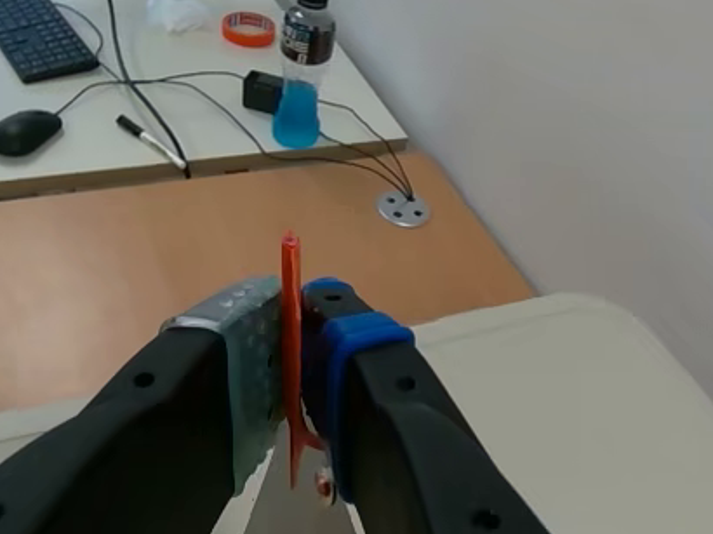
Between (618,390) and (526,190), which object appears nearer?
(618,390)

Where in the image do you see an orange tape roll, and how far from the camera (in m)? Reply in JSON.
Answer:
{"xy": [249, 30], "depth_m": 1.185}

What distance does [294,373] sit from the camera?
12.0 cm

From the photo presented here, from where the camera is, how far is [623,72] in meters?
0.682

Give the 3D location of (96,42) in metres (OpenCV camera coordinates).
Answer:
(-0.413, -0.357, 1.090)

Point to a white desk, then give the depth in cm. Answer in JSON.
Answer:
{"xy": [186, 53], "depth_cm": 111.2}

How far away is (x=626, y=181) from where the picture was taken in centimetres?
70.4

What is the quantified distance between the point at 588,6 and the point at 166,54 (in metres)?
0.676

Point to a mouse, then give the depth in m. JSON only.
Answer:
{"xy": [23, 131], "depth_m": 0.872}

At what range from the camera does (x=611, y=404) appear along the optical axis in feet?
1.557

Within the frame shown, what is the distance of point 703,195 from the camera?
624 millimetres

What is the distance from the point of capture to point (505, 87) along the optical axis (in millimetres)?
853

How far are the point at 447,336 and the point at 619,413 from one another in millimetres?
131

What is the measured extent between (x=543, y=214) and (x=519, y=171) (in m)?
0.067

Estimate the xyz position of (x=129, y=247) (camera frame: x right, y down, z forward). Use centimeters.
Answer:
(-26.7, -2.2, 80.4)

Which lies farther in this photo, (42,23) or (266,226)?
(42,23)

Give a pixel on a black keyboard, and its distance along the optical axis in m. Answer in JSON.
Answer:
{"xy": [18, 16], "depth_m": 1.084}

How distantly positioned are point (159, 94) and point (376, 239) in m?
0.408

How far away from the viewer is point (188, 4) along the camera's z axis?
119.0 cm

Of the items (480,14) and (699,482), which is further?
(480,14)

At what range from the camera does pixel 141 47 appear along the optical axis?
110.0 cm
